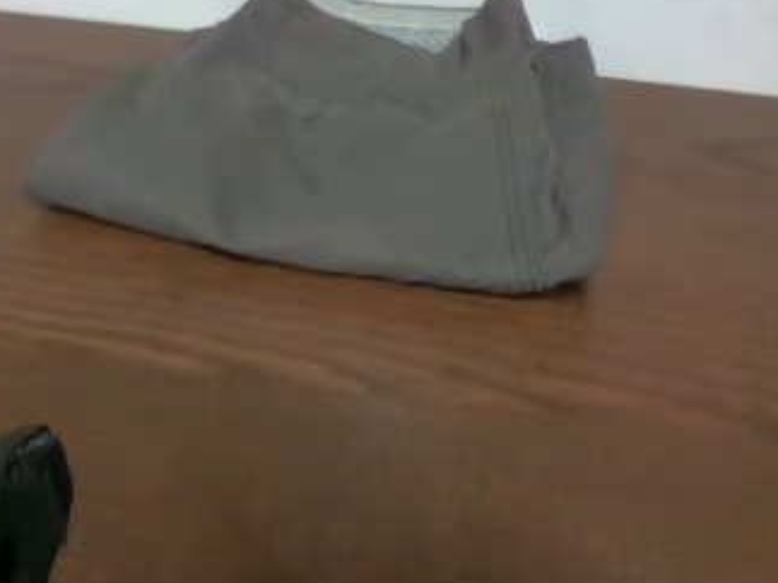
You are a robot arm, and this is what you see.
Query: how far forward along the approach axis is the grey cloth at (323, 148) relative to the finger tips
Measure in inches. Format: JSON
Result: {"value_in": 13.3}
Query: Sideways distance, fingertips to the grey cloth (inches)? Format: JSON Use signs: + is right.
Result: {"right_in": -2.6}
